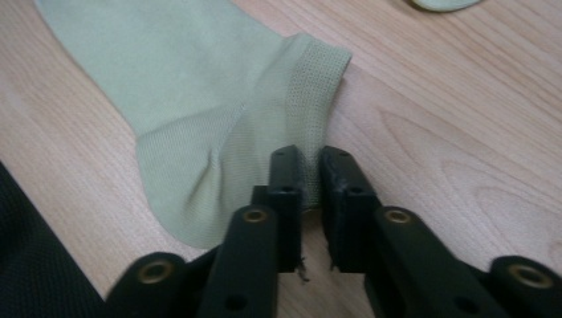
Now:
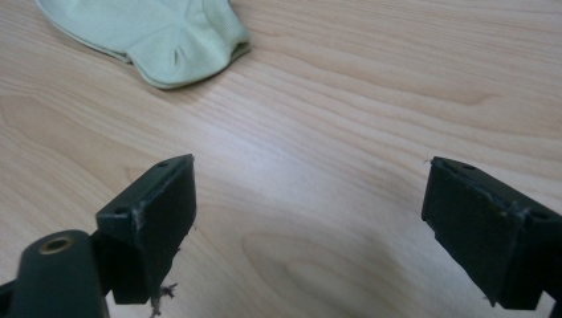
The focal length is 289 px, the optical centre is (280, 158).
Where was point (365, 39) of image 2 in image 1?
out of view
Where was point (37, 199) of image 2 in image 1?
[268, 122]
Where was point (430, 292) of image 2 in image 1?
out of view
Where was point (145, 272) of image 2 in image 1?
on the gripper
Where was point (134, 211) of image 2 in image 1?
on the gripper
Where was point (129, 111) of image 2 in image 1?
[370, 28]
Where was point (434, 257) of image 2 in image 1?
out of view
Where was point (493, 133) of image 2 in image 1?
out of view
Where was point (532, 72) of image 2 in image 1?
out of view
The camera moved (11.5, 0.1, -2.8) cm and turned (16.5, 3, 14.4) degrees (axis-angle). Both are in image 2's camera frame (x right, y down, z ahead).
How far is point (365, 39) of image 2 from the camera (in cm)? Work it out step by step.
Same point in image 1: out of view, so can't triangulate
Depth by eye ~ 19.0 cm
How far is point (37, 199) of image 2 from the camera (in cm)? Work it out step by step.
Same point in image 1: (268, 122)
Lens distortion: small
With the camera's turn undone = (268, 122) rotated by (-16.5, -3, -14.4) degrees = (255, 211)
Shift in x = 255 - 37 = 218 px
Pixels from centre = 255 - 280 = -25 px
Depth = (focal length * move right - pixels from centre * move ahead) / shift = (289 * 11.5 - (-25) * (-2.8)) / 218 = (3323.5 - 70) / 218 = 3253.5 / 218 = 14.9 cm
